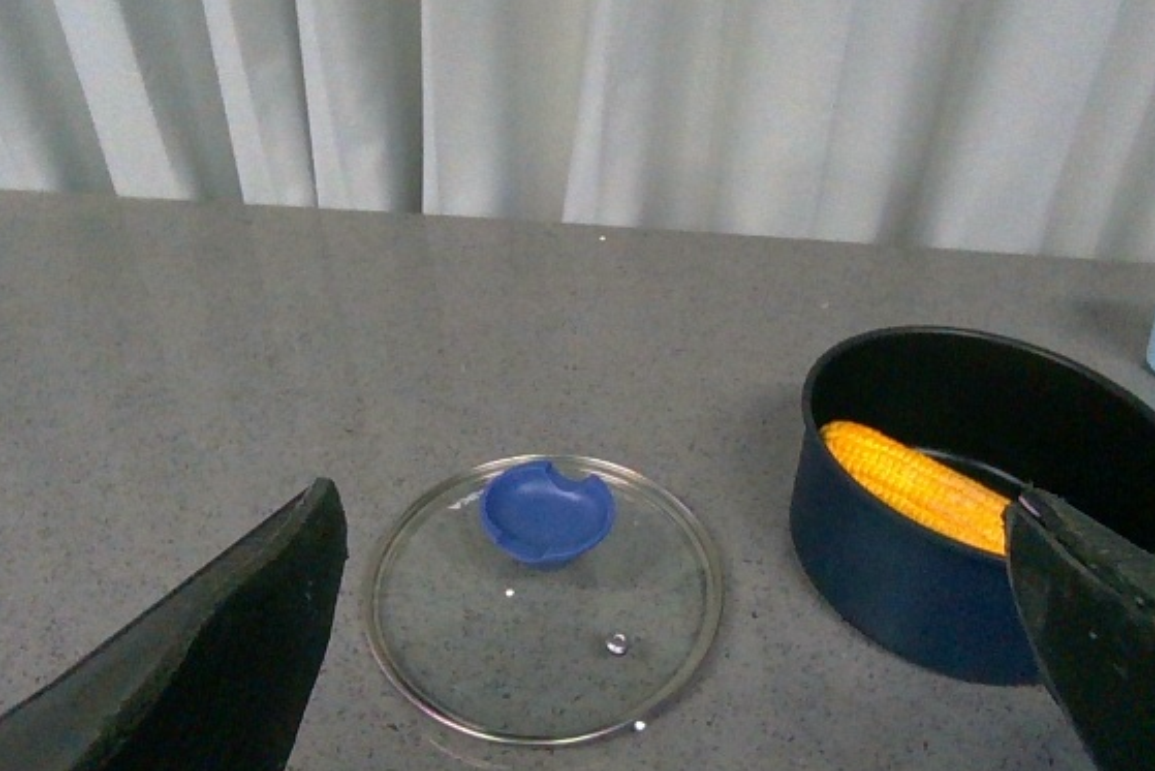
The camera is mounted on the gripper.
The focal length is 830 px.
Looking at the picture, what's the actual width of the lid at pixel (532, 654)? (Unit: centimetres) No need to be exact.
17
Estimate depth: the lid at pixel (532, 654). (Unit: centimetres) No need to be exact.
36
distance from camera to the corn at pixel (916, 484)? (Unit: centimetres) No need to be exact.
39
